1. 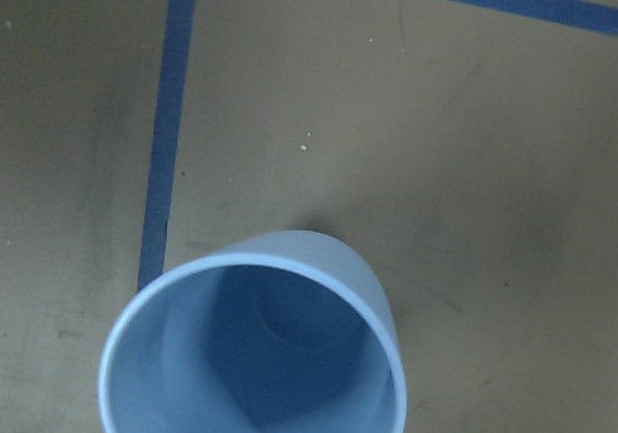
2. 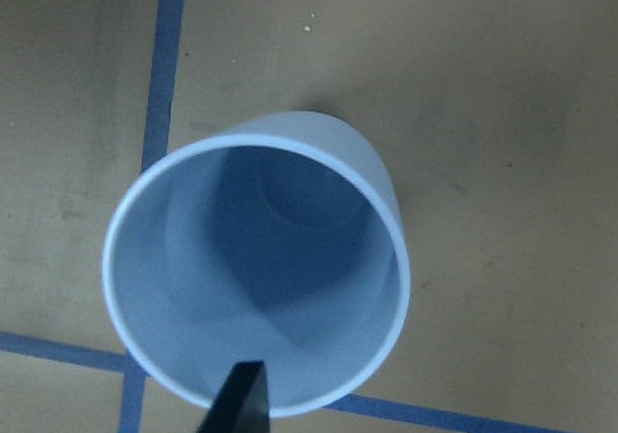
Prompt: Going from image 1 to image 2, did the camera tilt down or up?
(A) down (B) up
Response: A

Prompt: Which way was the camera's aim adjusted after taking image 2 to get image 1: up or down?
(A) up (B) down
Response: A

